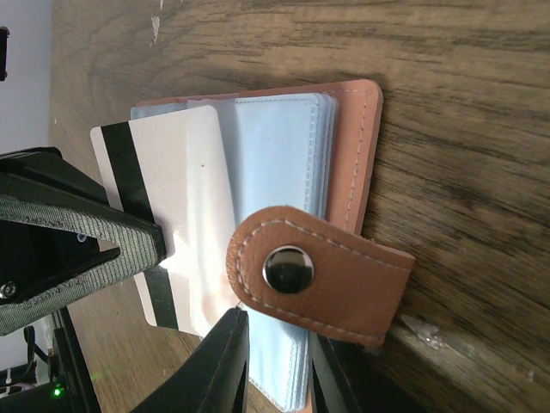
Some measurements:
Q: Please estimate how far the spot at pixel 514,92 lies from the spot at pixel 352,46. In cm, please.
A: Somewhere around 4.2 centimeters.
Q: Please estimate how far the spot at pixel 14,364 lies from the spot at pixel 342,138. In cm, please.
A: Somewhere around 83.1 centimeters.
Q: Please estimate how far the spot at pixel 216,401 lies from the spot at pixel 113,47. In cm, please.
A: Somewhere around 26.2 centimeters.
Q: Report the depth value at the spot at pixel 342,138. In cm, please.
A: 8.6 centimeters from the camera.
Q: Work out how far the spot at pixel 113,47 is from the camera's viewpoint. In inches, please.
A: That's 9.6 inches.
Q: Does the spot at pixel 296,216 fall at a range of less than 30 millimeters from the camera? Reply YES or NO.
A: NO
